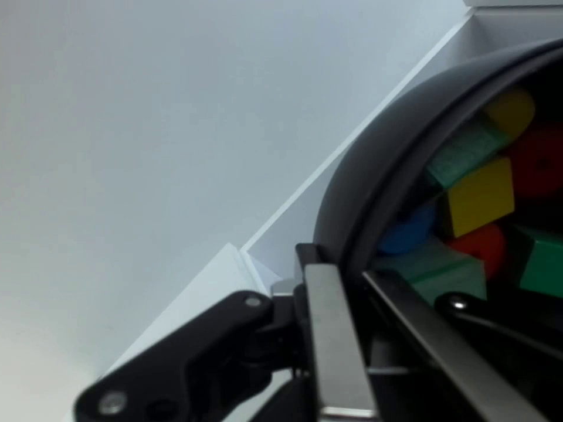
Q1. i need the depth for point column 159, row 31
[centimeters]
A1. about 32 cm

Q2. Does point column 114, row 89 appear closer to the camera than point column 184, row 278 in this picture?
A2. yep

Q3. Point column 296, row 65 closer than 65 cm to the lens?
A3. yep

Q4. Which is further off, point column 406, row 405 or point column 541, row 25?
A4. point column 541, row 25

